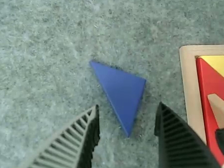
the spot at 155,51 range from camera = 20 cm
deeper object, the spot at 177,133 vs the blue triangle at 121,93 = The blue triangle at 121,93
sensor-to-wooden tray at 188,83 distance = 19 cm
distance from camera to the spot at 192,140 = 9 cm
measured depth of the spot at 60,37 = 19 cm
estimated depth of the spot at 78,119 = 11 cm
